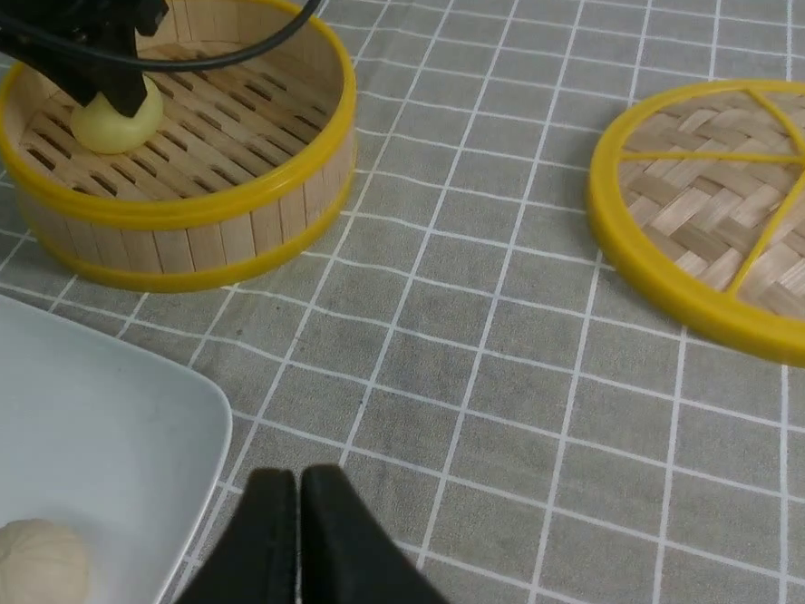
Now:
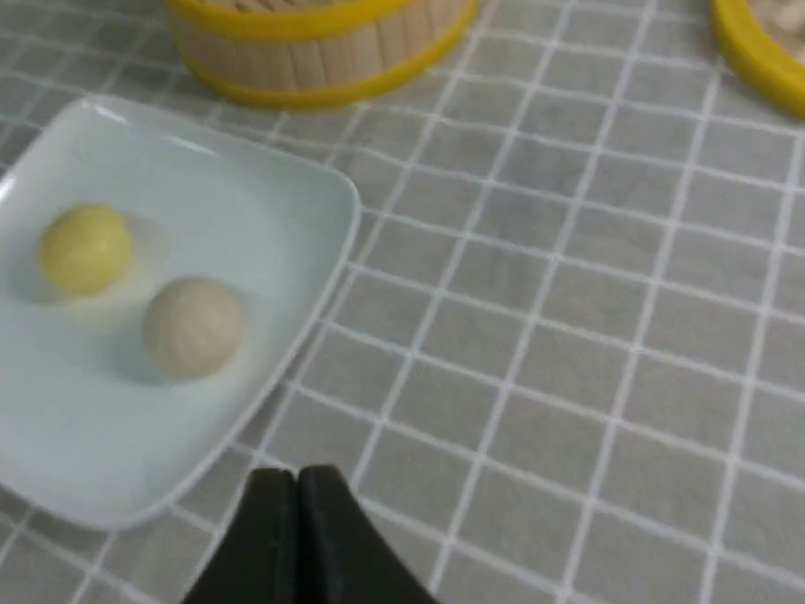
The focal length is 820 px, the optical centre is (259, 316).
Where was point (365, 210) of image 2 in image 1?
[237, 416]
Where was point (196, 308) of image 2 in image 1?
[38, 566]
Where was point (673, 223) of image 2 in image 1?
[563, 438]
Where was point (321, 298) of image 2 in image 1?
[191, 542]
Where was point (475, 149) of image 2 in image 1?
[355, 345]
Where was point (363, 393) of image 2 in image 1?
out of view
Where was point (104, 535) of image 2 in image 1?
out of view
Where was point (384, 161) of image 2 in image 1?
[258, 357]
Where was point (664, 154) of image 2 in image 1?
[550, 358]
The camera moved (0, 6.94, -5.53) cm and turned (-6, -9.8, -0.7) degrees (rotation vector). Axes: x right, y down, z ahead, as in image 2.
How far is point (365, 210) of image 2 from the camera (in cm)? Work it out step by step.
Match in image 1: (237, 416)
Lens distortion: small
Without the rotation = (237, 416) rotated by (6, 9.8, 0.7) degrees = (377, 331)
Shift in y = 331 - 210 = 121 px
Pixels from centre = 331 - 316 = 15 px
Depth = (focal length * move down - pixels from centre * move ahead) / shift = (820 * 6.94 - 15 * (-5.53)) / 121 = (5690.8 - (-82.95)) / 121 = 5773.75 / 121 = 47.7 cm
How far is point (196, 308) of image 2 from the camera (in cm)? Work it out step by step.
Match in image 1: (38, 566)
Lens distortion: small
Without the rotation = (38, 566) rotated by (6, 9.8, 0.7) degrees = (185, 467)
Shift in y = 467 - 308 = 159 px
Pixels from centre = 467 - 316 = 151 px
Depth = (focal length * move down - pixels from centre * move ahead) / shift = (820 * 6.94 - 151 * (-5.53)) / 159 = (5690.8 - (-835.03)) / 159 = 6525.83 / 159 = 41.0 cm
